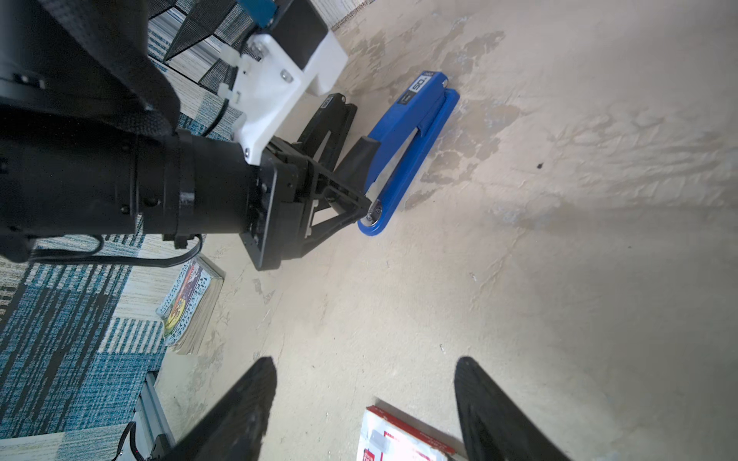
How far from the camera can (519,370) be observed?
0.154 meters

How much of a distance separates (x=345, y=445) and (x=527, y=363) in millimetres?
158

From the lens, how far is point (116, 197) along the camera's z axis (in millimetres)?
121

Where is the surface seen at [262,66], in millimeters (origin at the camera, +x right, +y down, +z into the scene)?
(-59, -87, 148)

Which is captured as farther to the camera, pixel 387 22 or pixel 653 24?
pixel 387 22

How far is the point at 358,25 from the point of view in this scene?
0.424 metres

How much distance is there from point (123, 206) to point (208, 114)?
69.4 cm

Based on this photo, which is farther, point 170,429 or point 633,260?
point 170,429

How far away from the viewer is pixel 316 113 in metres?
0.335

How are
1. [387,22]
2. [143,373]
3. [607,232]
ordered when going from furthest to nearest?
[143,373]
[387,22]
[607,232]

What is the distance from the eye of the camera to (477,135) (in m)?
0.219

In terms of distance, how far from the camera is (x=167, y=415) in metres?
0.462

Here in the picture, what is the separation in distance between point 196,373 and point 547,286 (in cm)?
52.1

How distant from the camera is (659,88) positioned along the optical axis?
150mm

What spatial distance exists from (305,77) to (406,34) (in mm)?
245

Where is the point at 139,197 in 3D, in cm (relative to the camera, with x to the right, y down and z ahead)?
(-11.0, -1.4, 12.6)

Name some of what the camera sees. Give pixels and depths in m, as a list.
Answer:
- stapler [408, 119]: 0.225 m
- box [403, 439]: 0.175 m

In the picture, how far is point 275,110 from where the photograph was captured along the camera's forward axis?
15.3 centimetres
